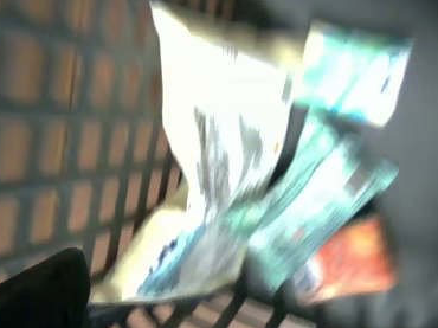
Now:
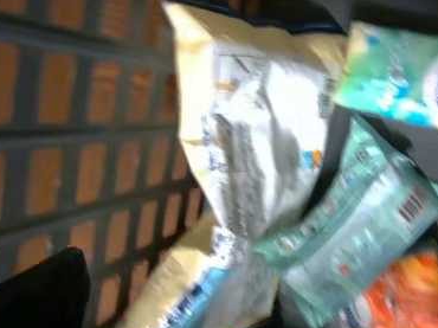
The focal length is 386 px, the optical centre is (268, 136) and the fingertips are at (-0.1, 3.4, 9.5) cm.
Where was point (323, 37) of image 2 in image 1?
[285, 41]
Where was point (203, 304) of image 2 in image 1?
[178, 257]
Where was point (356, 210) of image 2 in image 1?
[308, 186]
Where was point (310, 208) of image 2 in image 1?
[271, 185]
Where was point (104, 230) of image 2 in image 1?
[99, 194]
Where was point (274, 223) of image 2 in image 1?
[240, 196]
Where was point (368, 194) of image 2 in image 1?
[318, 175]
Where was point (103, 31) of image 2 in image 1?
[104, 35]
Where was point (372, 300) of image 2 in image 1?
[321, 263]
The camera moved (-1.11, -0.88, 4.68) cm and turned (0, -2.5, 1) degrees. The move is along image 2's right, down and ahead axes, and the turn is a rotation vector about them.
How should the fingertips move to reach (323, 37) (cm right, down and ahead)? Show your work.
Same point in image 1: (285, 41)
Lens distortion: small
Corrected for the turn = (285, 41) rotated by (0, 2.5, -1) degrees = (300, 40)
Parallax in x = 300 - 323 = -23 px
Pixels from centre = 300 - 268 = 32 px
Depth = (focal length * move right - pixels from centre * move ahead) / parallax = (386 * (-1.11) - 32 * 4.68) / (-23) = (-428.46 - 149.76) / (-23) = -578.22 / (-23) = 25.1 cm
Right of the camera = (x - centre x) * depth / focal length = (323 - 268) * 25.1 / 386 = 3.6 cm
Down from the camera = (y - centre y) * depth / focal length = (37 - 136) * 25.1 / 386 = -6.4 cm
Offset = (right, down, depth) - fingertips = (3.6, -6.4, 25.1) - (-0.1, 3.4, 9.5) = (3.7, -9.8, 15.6) cm
Would the fingertips close on that exact spot? no
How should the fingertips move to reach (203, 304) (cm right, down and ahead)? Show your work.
Same point in image 1: (178, 257)
Lens distortion: small
Corrected for the turn = (178, 257) rotated by (0, 2.5, -1) degrees = (198, 257)
Parallax in y = 257 - 304 = -47 px
Pixels from centre = 257 - 136 = 121 px
Depth = (focal length * move down - pixels from centre * move ahead) / parallax = (386 * (-0.88) - 121 * 4.68) / (-47) = (-339.68 - 566.28) / (-47) = -905.96 / (-47) = 19.3 cm
Right of the camera = (x - centre x) * depth / focal length = (203 - 268) * 19.3 / 386 = -3.2 cm
Down from the camera = (y - centre y) * depth / focal length = (304 - 136) * 19.3 / 386 = 8.4 cm
Offset = (right, down, depth) - fingertips = (-3.2, 8.4, 19.3) - (-0.1, 3.4, 9.5) = (-3.1, 5.0, 9.8) cm
Would the fingertips close on that exact spot? no
